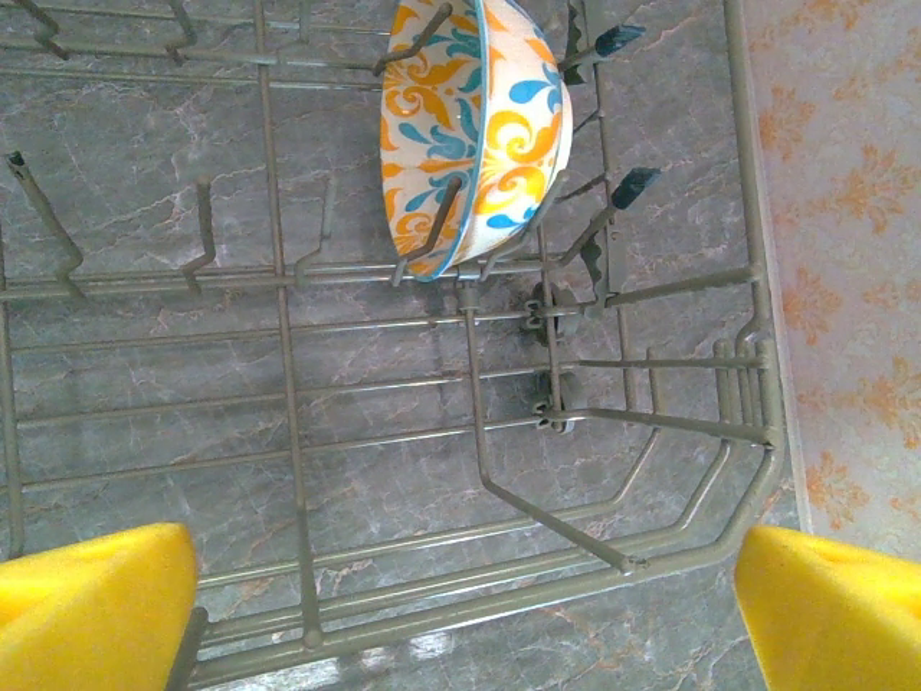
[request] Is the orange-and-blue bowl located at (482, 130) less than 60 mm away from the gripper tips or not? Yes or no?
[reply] No.
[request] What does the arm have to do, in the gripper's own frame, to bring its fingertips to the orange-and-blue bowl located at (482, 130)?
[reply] 5 mm right, 55 mm up, 116 mm forward.
